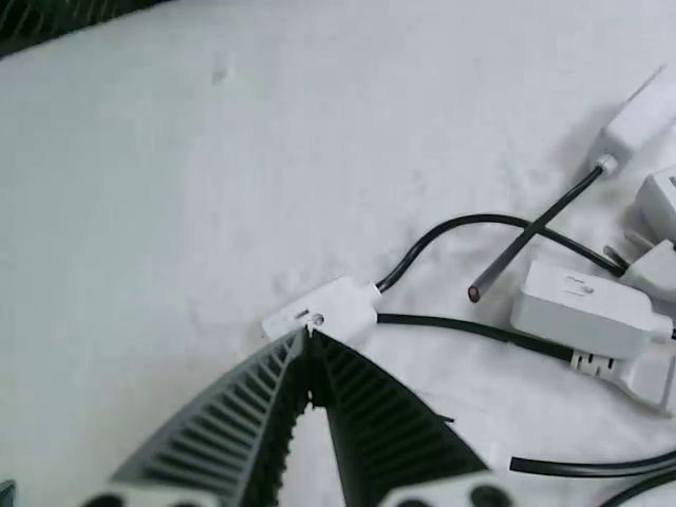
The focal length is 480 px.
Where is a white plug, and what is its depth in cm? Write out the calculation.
Position in the image: (597, 316)
Edge pixels: (584, 350), (604, 279)
Apparent size = sqrt((604 - 584)^2 + (350 - 279)^2) = 74 px
Physical size ≈ 2.8 cm
Distance = focal length * physical size / apparent size = 480 * 2.8 / 74 = 18.2 cm
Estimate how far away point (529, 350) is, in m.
0.19
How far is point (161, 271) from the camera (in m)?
0.25
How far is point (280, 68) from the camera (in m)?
0.28
